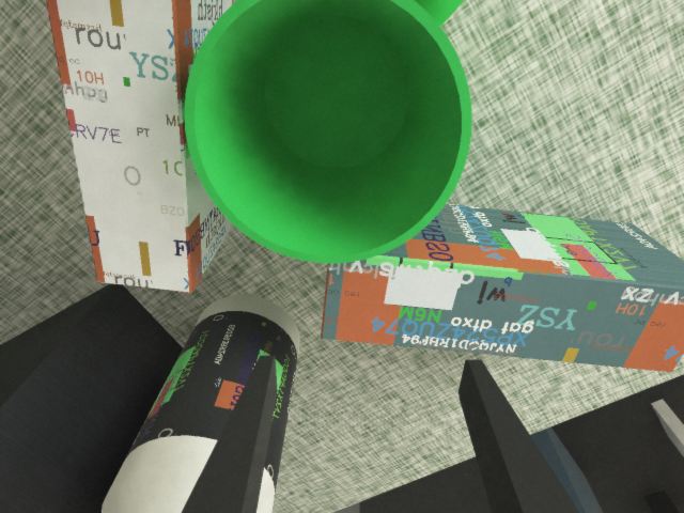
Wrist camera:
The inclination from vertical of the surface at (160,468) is 0°.
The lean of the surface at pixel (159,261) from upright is 90°.
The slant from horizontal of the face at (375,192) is 85°.
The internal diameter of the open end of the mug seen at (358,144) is 7 centimetres.
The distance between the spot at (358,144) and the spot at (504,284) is 8 centimetres.
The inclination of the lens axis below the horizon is 61°.
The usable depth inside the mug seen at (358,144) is 7 centimetres.
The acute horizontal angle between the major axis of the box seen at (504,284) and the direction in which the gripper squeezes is 4°.
